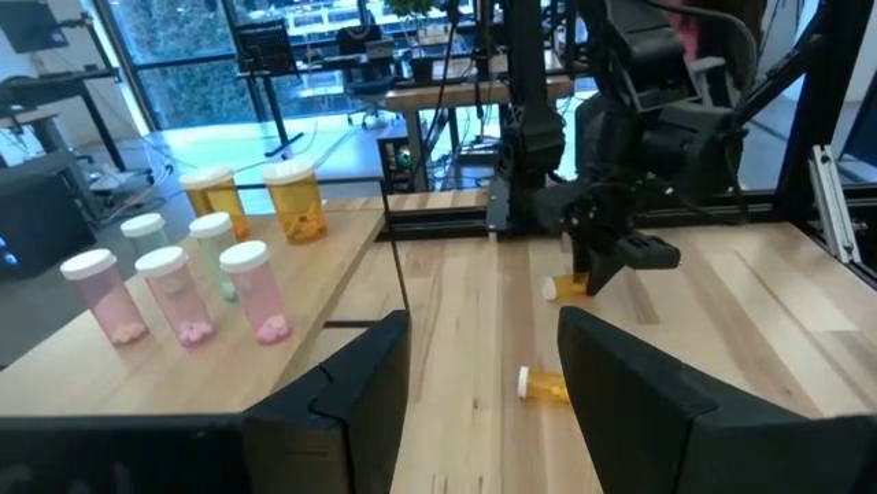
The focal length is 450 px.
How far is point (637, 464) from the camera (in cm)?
7.1
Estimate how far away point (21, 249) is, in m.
2.557
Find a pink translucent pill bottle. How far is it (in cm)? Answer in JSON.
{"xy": [162, 268], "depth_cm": 25.5}
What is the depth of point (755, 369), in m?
0.399
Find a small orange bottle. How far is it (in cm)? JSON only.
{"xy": [540, 384], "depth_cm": 39.3}
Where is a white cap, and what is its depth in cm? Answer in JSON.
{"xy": [92, 261], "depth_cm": 26.9}
